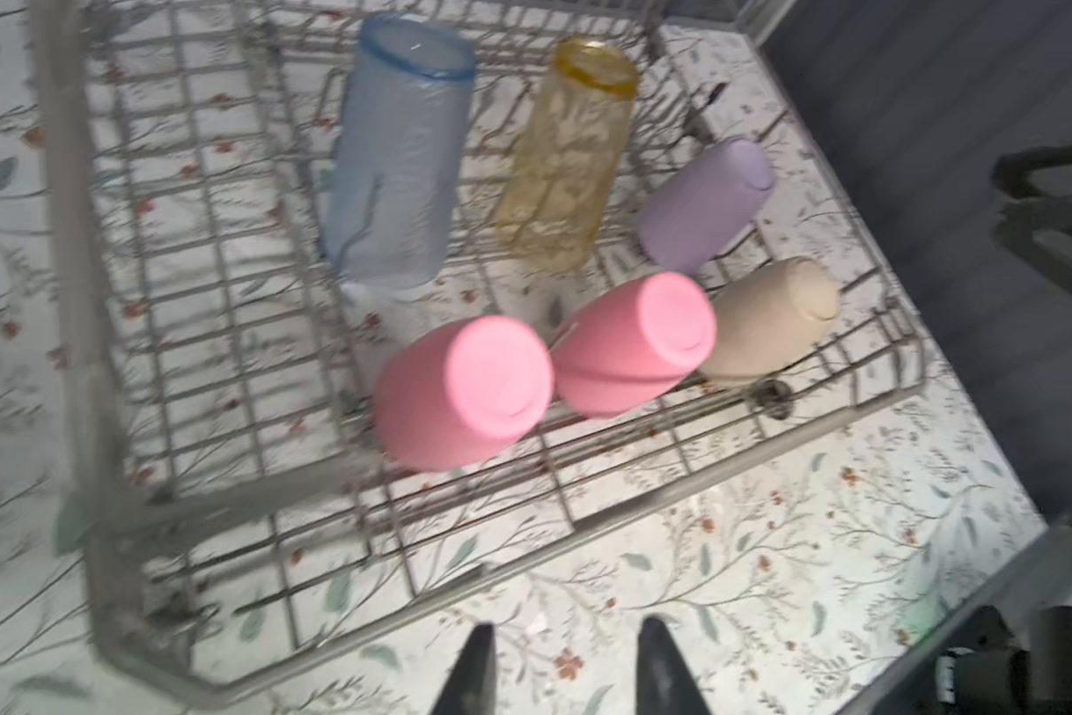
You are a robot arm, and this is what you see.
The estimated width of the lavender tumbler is 67 mm.
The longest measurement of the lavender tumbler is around 124 mm.
